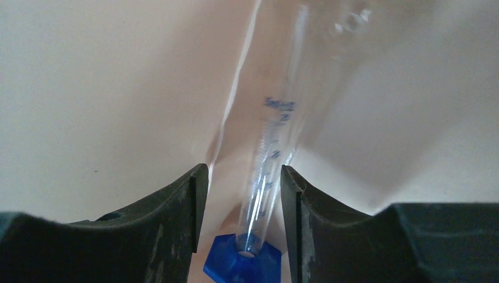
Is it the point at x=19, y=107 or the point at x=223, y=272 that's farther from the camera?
the point at x=19, y=107
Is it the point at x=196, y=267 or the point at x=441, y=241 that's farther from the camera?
the point at x=196, y=267
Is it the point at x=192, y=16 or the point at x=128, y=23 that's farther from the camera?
the point at x=128, y=23
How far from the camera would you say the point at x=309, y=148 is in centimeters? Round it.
about 16 centimetres
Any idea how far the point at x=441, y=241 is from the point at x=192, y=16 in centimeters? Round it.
about 15 centimetres
